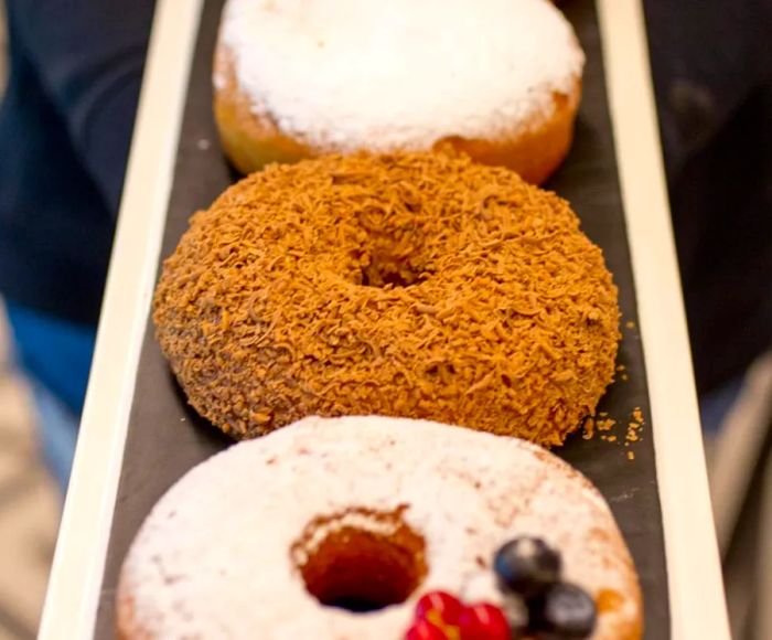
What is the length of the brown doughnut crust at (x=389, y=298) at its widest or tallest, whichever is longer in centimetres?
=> It's about 10 centimeters long.
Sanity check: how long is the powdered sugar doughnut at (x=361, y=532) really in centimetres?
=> It's about 9 centimeters long.
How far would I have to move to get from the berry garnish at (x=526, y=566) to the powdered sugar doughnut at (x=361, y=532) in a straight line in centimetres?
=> Estimated: 4 centimeters.
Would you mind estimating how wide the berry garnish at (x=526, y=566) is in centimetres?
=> Probably around 1 centimeter.
